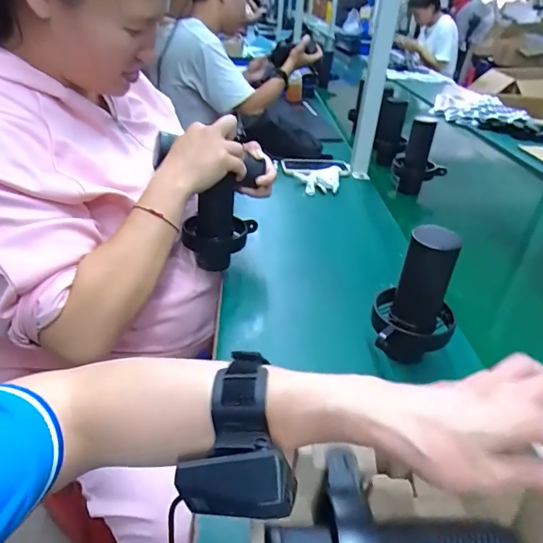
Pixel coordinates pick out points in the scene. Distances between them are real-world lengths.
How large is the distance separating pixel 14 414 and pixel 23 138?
0.36m

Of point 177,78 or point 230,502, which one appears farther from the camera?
point 177,78

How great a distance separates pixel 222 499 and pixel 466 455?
13.8 cm

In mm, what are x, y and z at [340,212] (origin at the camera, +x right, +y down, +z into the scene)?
(172, -147, 1064)

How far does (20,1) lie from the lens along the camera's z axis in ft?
1.52

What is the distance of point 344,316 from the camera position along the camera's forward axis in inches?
46.04

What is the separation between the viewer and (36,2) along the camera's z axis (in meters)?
0.47

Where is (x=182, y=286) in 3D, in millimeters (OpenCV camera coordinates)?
(-136, 22, 644)

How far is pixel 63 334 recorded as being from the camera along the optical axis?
489 mm

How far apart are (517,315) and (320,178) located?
74.7cm

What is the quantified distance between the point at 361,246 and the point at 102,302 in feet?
2.52

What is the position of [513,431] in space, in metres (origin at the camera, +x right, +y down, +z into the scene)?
(0.135, 0.089, 0.242)

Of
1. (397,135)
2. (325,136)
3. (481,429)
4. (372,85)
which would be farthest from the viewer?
(325,136)

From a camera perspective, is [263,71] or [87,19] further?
[263,71]

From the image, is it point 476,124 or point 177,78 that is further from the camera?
point 476,124

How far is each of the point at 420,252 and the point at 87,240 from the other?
0.39 m

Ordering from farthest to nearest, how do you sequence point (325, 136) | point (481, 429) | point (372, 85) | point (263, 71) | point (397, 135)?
point (263, 71), point (325, 136), point (397, 135), point (372, 85), point (481, 429)

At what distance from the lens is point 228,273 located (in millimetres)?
684

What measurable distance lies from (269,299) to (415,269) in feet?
2.17

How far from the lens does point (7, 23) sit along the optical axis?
50.0 cm

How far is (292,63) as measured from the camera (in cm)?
151.9

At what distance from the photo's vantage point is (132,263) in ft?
1.64

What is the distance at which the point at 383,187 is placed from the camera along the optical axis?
3.785 feet
